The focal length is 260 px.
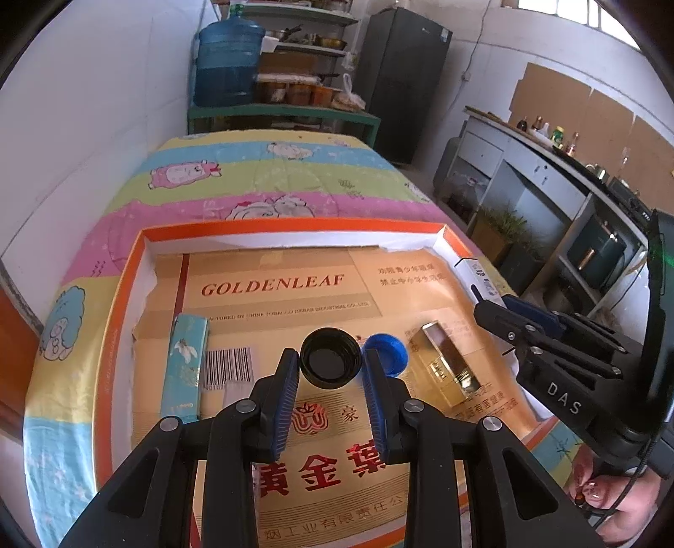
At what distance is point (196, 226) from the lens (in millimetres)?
187

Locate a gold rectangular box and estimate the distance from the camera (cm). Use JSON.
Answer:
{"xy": [445, 365], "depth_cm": 15.7}

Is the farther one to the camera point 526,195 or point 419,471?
point 526,195

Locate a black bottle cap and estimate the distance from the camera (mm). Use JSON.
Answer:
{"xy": [331, 357], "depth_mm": 124}

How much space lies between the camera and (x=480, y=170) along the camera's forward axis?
1.164 m

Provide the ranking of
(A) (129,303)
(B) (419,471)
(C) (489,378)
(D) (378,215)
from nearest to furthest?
(B) (419,471) → (A) (129,303) → (C) (489,378) → (D) (378,215)

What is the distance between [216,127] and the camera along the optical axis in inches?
54.11

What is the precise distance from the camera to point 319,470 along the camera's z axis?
115 millimetres

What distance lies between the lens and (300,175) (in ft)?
1.175

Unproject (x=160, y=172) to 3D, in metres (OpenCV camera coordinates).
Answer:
(-0.272, -0.185, 0.317)

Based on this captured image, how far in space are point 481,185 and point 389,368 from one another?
4.994ft

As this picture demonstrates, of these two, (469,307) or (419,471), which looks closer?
(419,471)

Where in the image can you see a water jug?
(230, 68)

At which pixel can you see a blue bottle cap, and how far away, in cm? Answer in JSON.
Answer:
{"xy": [390, 352], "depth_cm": 16.6}

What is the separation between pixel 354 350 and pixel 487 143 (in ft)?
4.869

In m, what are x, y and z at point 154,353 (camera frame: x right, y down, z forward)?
(-0.115, 0.042, 0.136)

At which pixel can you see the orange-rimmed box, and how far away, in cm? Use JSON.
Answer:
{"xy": [126, 295], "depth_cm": 13.6}

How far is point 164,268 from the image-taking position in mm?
186

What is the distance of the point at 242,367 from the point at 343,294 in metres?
0.097

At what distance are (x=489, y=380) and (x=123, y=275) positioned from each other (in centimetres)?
28.3

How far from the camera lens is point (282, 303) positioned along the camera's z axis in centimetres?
18.7

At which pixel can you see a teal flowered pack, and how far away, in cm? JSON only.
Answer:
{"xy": [185, 363], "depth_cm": 12.6}

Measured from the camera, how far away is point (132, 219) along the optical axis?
224 mm
